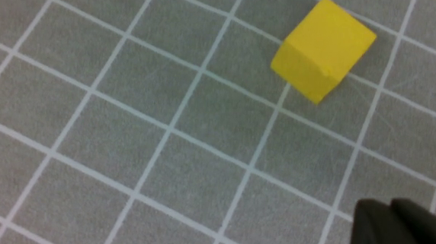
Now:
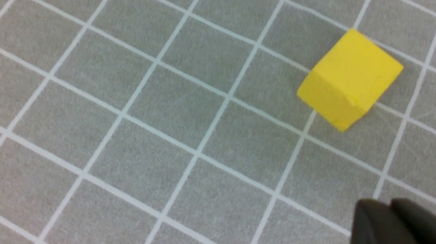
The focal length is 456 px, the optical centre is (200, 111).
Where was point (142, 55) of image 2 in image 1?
[110, 29]
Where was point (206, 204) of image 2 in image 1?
[180, 180]
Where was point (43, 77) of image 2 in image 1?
[6, 54]
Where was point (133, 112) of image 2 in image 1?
[103, 88]
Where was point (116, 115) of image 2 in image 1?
[84, 92]
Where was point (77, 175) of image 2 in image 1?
[45, 154]
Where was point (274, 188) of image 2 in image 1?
[248, 162]
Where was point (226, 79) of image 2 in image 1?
[198, 52]
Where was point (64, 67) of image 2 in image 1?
[28, 42]
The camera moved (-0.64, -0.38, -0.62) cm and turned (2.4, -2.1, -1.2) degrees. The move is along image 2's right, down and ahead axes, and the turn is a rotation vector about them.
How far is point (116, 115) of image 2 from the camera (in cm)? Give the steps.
Same point in image 1: (84, 92)
Lens distortion: small
Without the rotation = (84, 92) rotated by (-2.4, 2.1, 1.2) degrees = (102, 109)
Parallax in x = 102 - 116 = -14 px
Pixels from centre = 102 - 200 = -98 px
Depth = (focal length * move right - pixels from centre * move ahead) / parallax = (456 * (-0.64) - (-98) * (-0.62)) / (-14) = (-291.84 - 60.76) / (-14) = -352.6 / (-14) = 25.2 cm
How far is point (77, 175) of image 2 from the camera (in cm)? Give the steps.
Same point in image 1: (45, 154)
Lens distortion: small
Without the rotation = (45, 154) rotated by (-2.4, 2.1, 1.2) degrees = (62, 170)
Parallax in x = 62 - 77 = -15 px
Pixels from centre = 62 - 200 = -138 px
Depth = (focal length * move right - pixels from centre * move ahead) / parallax = (456 * (-0.64) - (-138) * (-0.62)) / (-15) = (-291.84 - 85.56) / (-15) = -377.4 / (-15) = 25.2 cm
